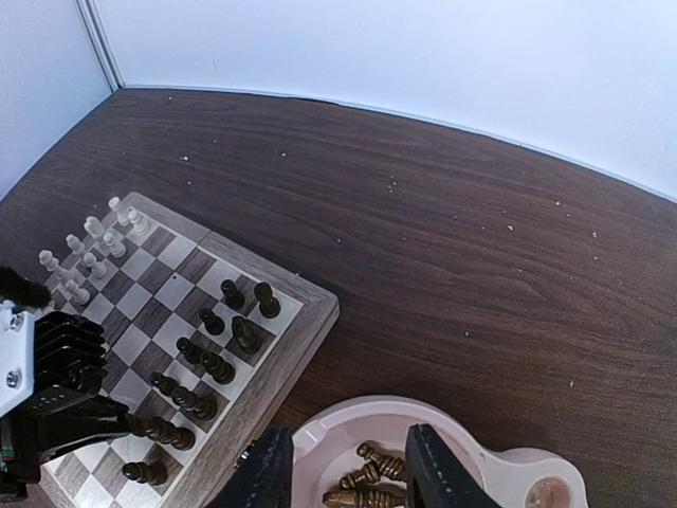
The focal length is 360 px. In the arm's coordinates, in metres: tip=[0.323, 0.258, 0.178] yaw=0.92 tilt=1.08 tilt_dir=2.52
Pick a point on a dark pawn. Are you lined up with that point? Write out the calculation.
Dark pawn: pixel (269, 304)
Going straight down, the gripper lands at: (361, 471)
Error right in the image: about -0.065 m
Error up in the image: about 0.119 m
Image right, in the arm's axes = (cos(yaw), sin(yaw)) = (cos(0.92), sin(0.92)) = (0.606, 0.796)
Image up, in the arm's axes = (-sin(yaw), cos(yaw)) = (-0.796, 0.606)
Move = error right * image right + error up * image up = -0.065 * (0.606, 0.796) + 0.119 * (-0.796, 0.606) = (-0.134, 0.020) m
Goal = tip + move = (0.323, 0.258) + (-0.134, 0.020) = (0.189, 0.278) m
Length of the move = sqrt((-0.134)^2 + 0.020^2) = 0.135 m
Lined up (within 0.02 m)? 0.135 >= 0.02, so no
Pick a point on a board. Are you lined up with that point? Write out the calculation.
Board: pixel (146, 302)
Going straight down, the gripper lands at: (361, 471)
Error right in the image: about -0.184 m
Error up in the image: about 0.126 m
Image right, in the arm's axes = (cos(yaw), sin(yaw)) = (cos(0.92), sin(0.92)) = (0.606, 0.796)
Image up, in the arm's axes = (-sin(yaw), cos(yaw)) = (-0.796, 0.606)
Move = error right * image right + error up * image up = -0.184 * (0.606, 0.796) + 0.126 * (-0.796, 0.606) = (-0.212, -0.070) m
Goal = tip + move = (0.323, 0.258) + (-0.212, -0.070) = (0.111, 0.188) m
Length of the move = sqrt((-0.212)^2 + (-0.070)^2) = 0.223 m
Lined up (within 0.02 m)? 0.223 >= 0.02, so no
